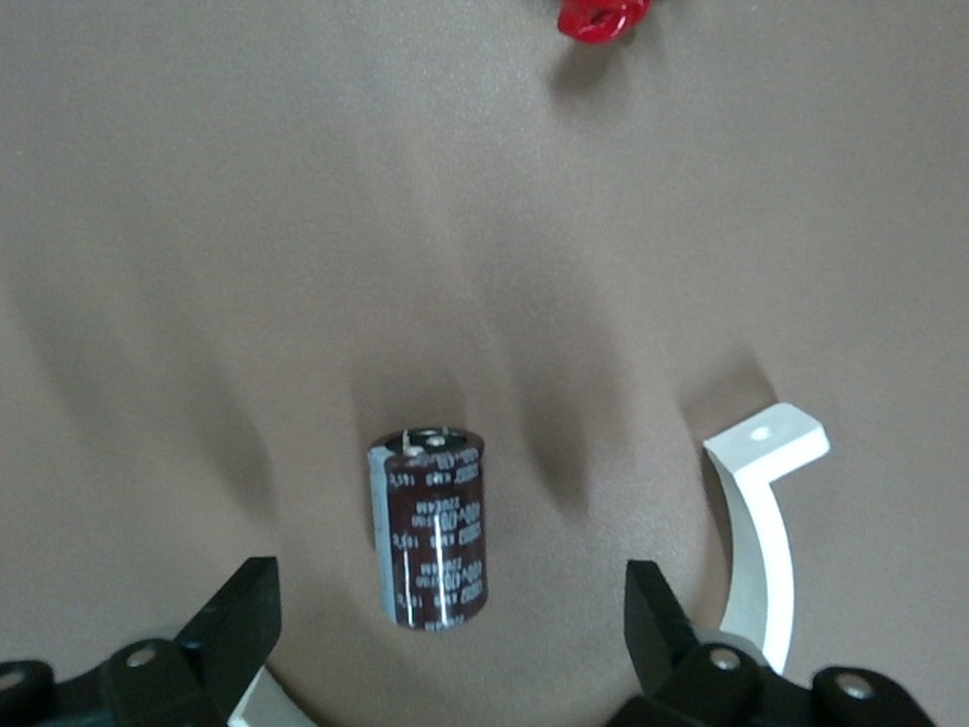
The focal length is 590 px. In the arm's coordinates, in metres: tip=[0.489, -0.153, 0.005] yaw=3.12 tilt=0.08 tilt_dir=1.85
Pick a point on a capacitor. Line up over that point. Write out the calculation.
Capacitor: at (430, 526)
Going straight down, the gripper lands at: (452, 591)
Error right in the image ≈ -0.004 m
Error up in the image ≈ 0.027 m
Image right, in the arm's axes = (cos(yaw), sin(yaw)) = (cos(3.12), sin(3.12)) = (-1.000, 0.022)
Image up, in the arm's axes = (-sin(yaw), cos(yaw)) = (-0.022, -1.000)
Move = error right * image right + error up * image up = -0.004 * (-1.000, 0.022) + 0.027 * (-0.022, -1.000) = (0.003, -0.027) m
Goal = tip + move = (0.489, -0.153) + (0.003, -0.027) = (0.492, -0.180) m
Distance to move = sqrt(0.003^2 + (-0.027)^2) = 0.027 m
Lined up already (within 0.02 m)? 0.027 >= 0.02, so no
